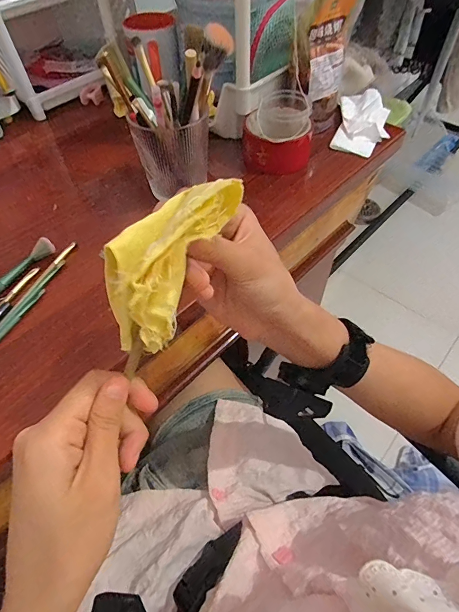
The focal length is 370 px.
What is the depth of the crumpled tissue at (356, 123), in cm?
53.6
